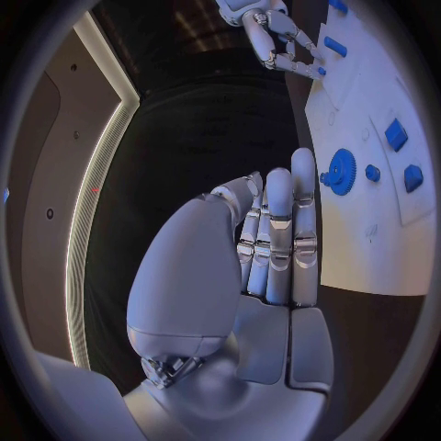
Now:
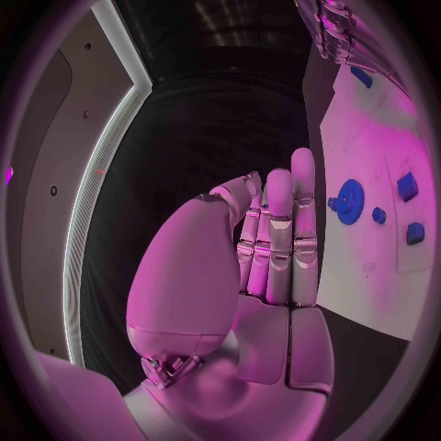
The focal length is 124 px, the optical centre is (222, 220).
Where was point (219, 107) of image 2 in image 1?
[205, 109]
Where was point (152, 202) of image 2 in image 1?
[147, 212]
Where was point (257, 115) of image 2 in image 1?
[244, 112]
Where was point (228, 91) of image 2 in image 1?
[213, 93]
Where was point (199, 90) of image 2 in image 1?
[185, 97]
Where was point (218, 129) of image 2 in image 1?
[206, 131]
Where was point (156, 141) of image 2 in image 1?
[147, 152]
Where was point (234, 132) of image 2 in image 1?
[223, 132]
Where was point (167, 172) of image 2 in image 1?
[160, 180]
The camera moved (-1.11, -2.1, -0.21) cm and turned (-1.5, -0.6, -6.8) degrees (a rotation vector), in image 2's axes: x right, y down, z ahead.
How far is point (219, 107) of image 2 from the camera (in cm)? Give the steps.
In image 1: (205, 109)
Lens distortion: too large to triangulate
Depth ≈ 73.7 cm
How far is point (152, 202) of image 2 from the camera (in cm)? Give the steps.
In image 1: (147, 212)
Lens distortion: too large to triangulate
Depth ≈ 68.3 cm
